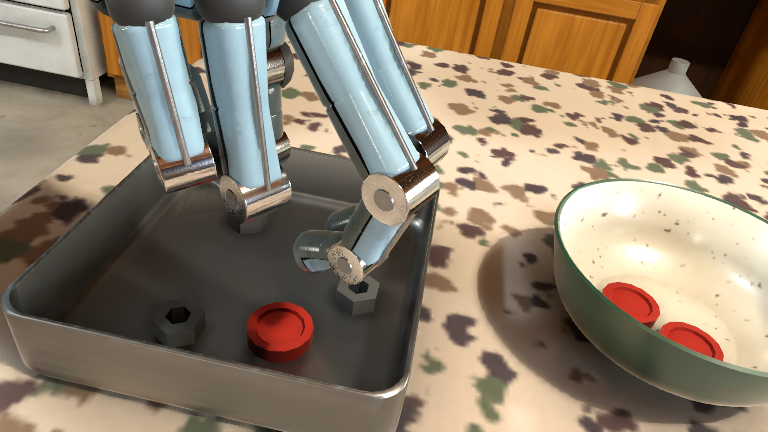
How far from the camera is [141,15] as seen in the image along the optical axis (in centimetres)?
13.5

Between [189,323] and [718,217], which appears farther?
[718,217]

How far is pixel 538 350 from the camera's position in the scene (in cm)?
29.4

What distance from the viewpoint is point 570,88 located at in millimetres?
610

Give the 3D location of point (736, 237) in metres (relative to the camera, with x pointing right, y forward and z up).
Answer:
(0.211, 0.333, -0.013)

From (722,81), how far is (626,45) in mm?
861

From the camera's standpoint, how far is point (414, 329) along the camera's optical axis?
0.240 m

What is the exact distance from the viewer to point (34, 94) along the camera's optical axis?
2.111 meters

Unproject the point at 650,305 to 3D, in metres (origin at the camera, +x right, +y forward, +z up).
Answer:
(0.150, 0.313, -0.050)

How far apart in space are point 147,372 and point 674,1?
97.24 inches

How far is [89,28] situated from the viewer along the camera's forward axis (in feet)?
6.452

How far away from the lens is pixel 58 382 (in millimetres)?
242

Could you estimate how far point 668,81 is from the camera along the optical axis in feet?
6.259

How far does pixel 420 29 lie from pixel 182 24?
0.818m

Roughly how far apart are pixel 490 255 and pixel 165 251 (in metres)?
0.195

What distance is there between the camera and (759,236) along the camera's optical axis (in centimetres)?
32.5

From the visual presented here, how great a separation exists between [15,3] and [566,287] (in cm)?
223.8

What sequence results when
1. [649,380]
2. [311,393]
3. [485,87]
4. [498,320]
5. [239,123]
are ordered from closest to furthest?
[239,123] → [311,393] → [649,380] → [498,320] → [485,87]

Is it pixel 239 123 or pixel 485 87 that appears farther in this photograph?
pixel 485 87

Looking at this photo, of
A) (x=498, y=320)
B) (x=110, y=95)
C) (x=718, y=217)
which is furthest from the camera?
(x=110, y=95)

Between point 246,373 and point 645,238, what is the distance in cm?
26.4

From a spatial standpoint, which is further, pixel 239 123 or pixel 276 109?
pixel 276 109

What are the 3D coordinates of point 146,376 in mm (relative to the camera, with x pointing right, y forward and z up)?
(-96, 226, -65)
